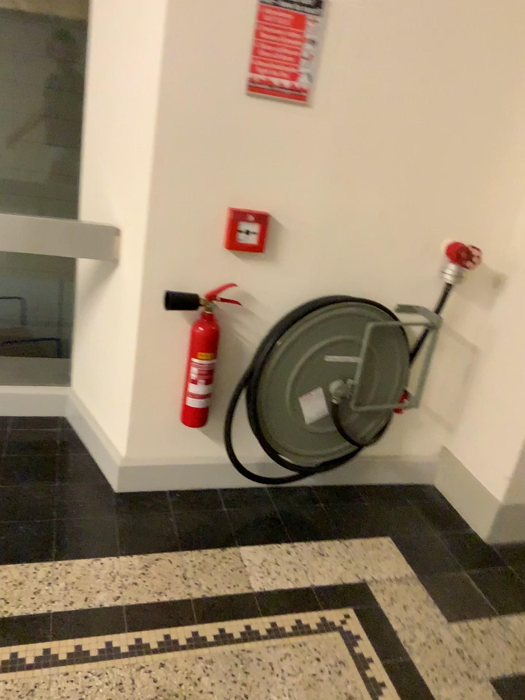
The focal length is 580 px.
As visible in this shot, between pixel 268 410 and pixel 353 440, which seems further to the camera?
pixel 353 440

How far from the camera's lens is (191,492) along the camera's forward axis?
2252mm

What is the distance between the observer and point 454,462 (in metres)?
2.46

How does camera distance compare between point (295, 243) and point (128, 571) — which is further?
point (295, 243)

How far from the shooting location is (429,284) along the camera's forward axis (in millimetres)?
2252

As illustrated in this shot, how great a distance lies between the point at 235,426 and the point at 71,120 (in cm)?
133

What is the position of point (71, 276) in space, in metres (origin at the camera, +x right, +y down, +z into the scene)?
(-0.81, -0.30, 2.44)

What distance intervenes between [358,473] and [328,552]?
20.4 inches

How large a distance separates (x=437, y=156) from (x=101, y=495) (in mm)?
1730

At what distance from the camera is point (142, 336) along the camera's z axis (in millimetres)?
2016

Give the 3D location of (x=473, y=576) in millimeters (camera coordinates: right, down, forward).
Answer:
(751, 821, 2080)

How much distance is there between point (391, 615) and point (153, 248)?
141 cm

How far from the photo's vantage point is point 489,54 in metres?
1.97

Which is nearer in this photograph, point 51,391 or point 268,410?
point 268,410

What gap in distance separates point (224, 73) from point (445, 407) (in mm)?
1596

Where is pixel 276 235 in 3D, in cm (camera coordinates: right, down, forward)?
(4, -39, 202)

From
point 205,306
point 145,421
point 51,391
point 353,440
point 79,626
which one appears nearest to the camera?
point 79,626

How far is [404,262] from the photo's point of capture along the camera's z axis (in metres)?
2.19

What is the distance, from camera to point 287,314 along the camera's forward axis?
2047 millimetres

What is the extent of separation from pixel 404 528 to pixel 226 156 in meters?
1.53

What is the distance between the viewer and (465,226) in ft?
7.21

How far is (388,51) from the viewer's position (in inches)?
73.7

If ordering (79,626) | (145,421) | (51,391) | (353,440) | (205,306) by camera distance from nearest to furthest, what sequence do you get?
(79,626) → (205,306) → (145,421) → (353,440) → (51,391)
